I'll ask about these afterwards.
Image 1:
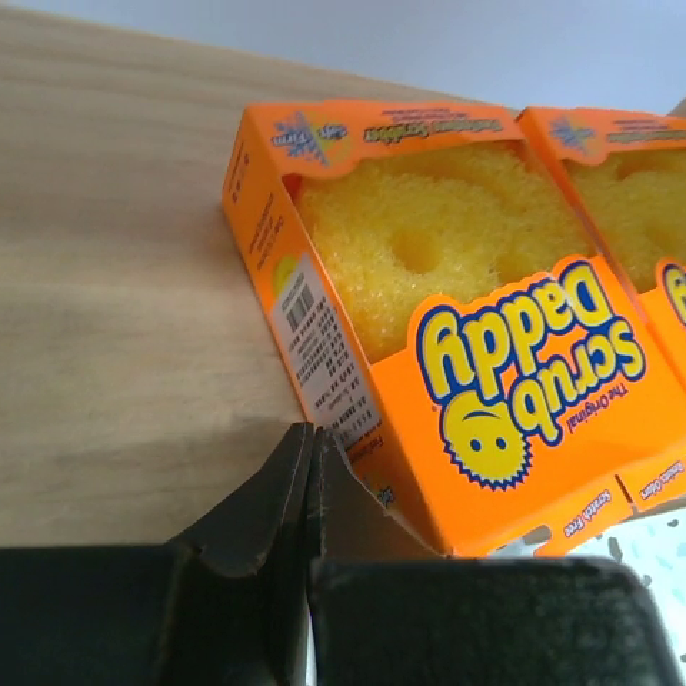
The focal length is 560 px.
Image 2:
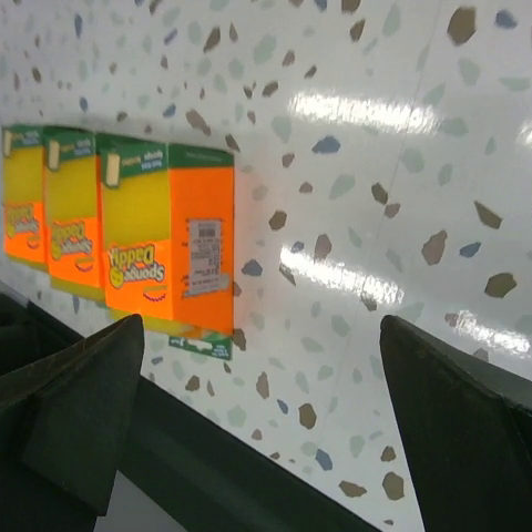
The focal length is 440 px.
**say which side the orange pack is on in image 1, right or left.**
right

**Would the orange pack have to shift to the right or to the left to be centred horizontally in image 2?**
right

